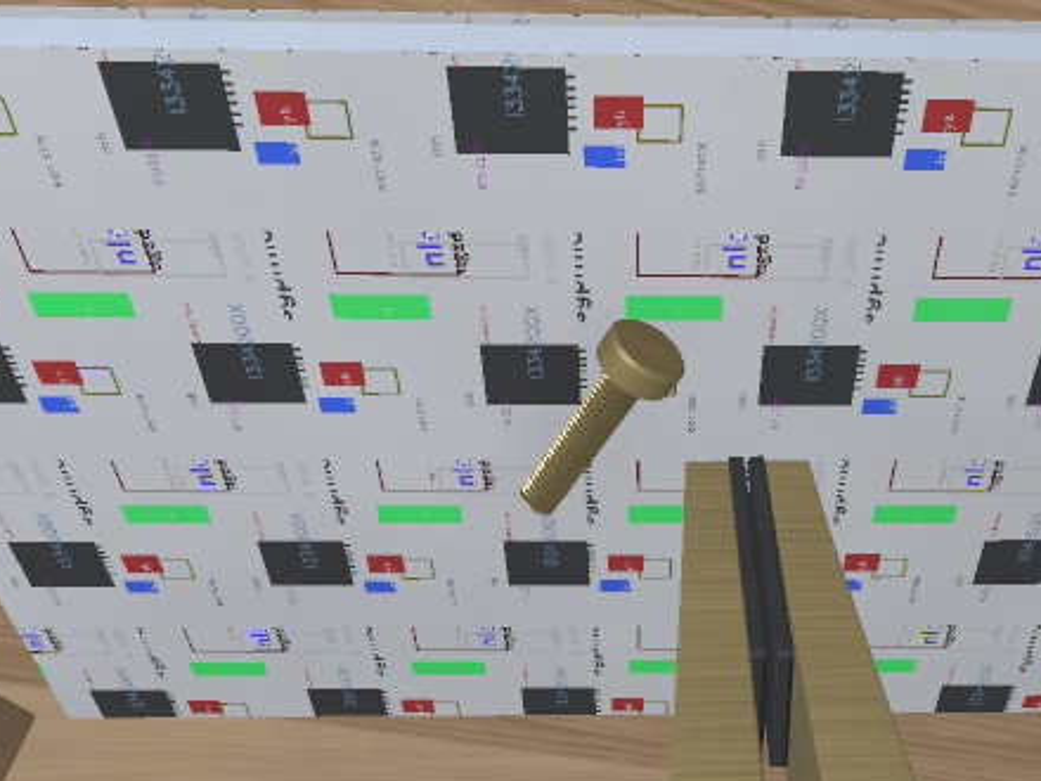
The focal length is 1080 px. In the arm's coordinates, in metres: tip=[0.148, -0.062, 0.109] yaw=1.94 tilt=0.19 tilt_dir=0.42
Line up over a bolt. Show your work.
Bolt: at (628, 377)
Where the gripper would land: (724, 292)
Error right in the image ~ -0.017 m
Error up in the image ~ -0.007 m
Image right, in the arm's axes = (cos(yaw), sin(yaw)) = (cos(1.94), sin(1.94)) = (-0.361, 0.933)
Image up, in the arm's axes = (-sin(yaw), cos(yaw)) = (-0.933, -0.361)
Move = error right * image right + error up * image up = -0.017 * (-0.361, 0.933) + (-0.007) * (-0.933, -0.361) = (0.013, -0.013) m
Goal = tip + move = (0.148, -0.062) + (0.013, -0.013) = (0.161, -0.075) m
Length of the move = sqrt(0.013**2 + (-0.013)**2) = 0.018 m
Already lined up (within 0.02 m)? 0.018 < 0.02, so yes
